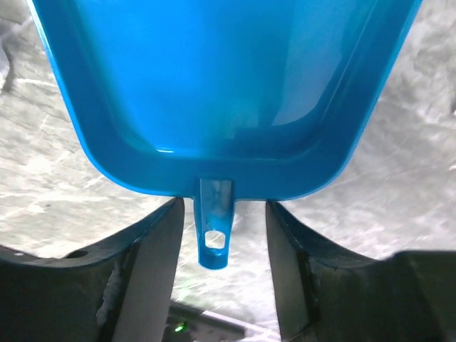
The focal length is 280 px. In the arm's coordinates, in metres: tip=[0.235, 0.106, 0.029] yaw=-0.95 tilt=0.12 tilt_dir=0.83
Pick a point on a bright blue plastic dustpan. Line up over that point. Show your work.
Bright blue plastic dustpan: at (219, 102)
Going straight down, the gripper lands at: (223, 204)
Gap right in the picture ≈ -0.001 m
Gap up in the picture ≈ 0.050 m
Picture right, in the arm's axes = (cos(yaw), sin(yaw)) = (cos(-0.95), sin(-0.95)) = (0.582, -0.813)
Picture up, in the arm's axes = (-sin(yaw), cos(yaw)) = (0.813, 0.582)
Move = gap right × picture right + gap up × picture up = -0.001 × (0.582, -0.813) + 0.050 × (0.813, 0.582) = (0.040, 0.030) m
Target = tip + move = (0.235, 0.106) + (0.040, 0.030) = (0.275, 0.136) m
Distance to move = √(0.040² + 0.030²) = 0.050 m
Lined up already (within 0.02 m)? 0.050 ≥ 0.02, so no
